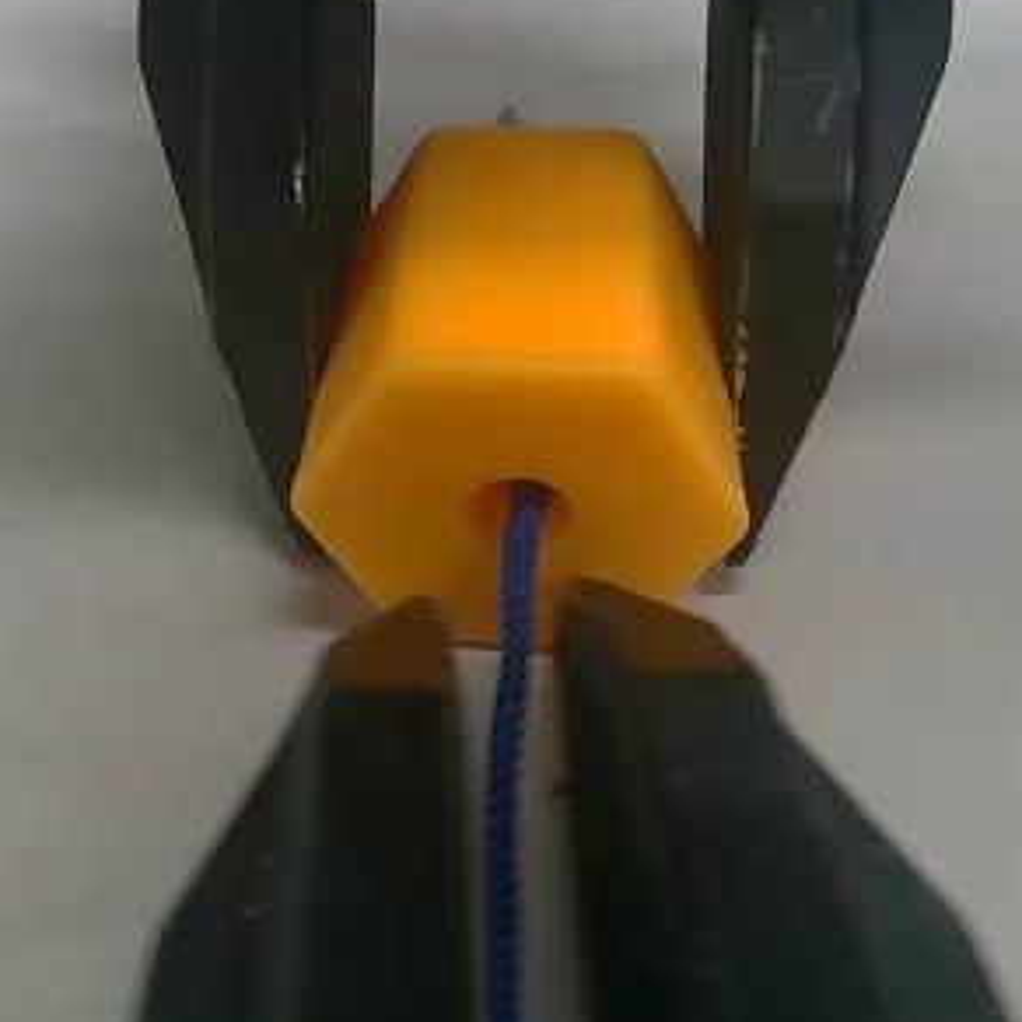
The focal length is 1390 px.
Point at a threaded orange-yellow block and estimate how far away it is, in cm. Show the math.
Position in the image: (530, 327)
Edges: (311, 415), (710, 341)
Apparent size = sqrt((710 - 311)**2 + (415 - 341)**2) = 406 px
Actual size ~ 2.9 cm
Depth = focal length * actual size / apparent size = 1390 * 2.9 / 406 = 9.9 cm
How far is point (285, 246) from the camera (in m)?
0.10
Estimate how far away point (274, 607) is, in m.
0.11
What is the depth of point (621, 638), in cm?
8.4
